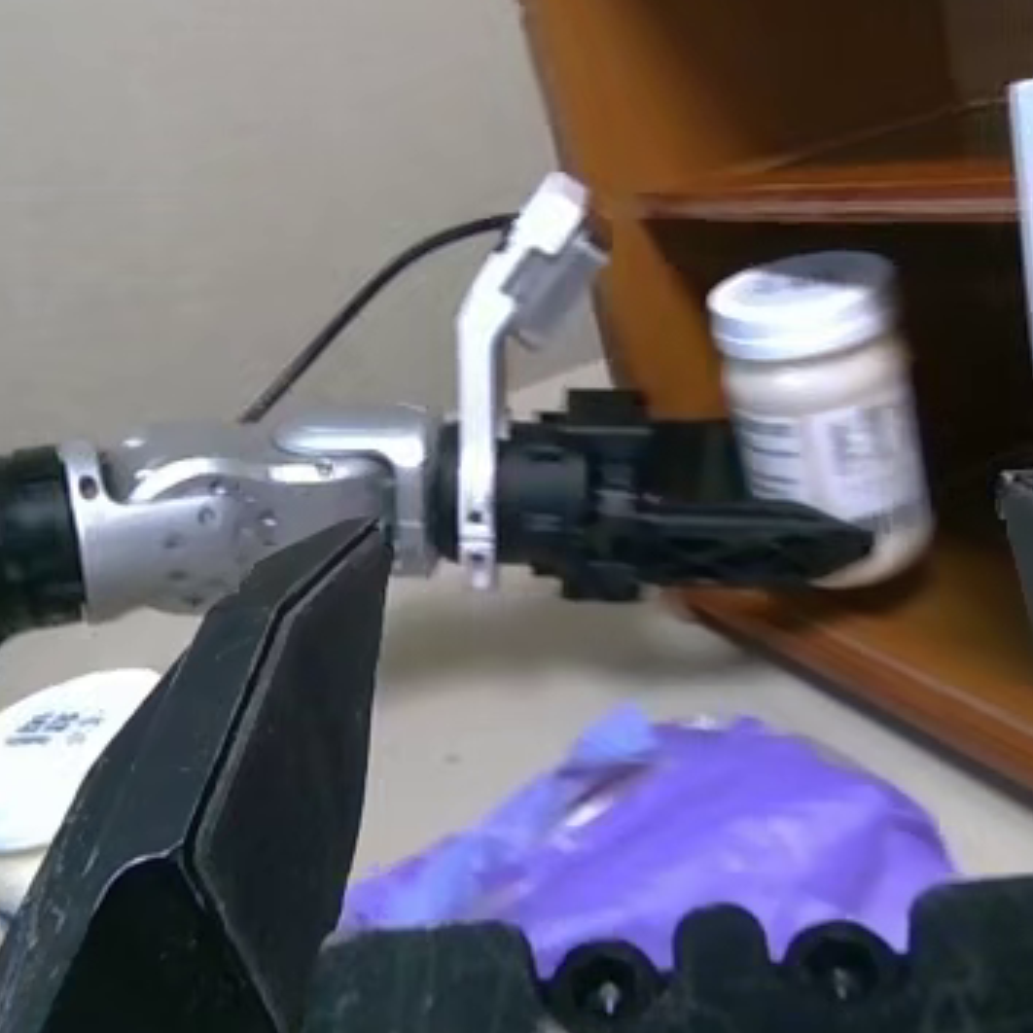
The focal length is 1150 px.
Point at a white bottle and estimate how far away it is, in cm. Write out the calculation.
Pixel: (815, 357)
Edges: (794, 259), (854, 583)
Apparent span = sqrt((854 - 794)^2 + (583 - 259)^2) = 330 px
Physical span: about 10.7 cm
Depth = focal length * physical span / apparent span = 1150 * 10.7 / 330 = 37.3 cm
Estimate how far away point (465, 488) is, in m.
0.36
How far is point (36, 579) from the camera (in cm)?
33.2
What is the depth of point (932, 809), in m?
0.31
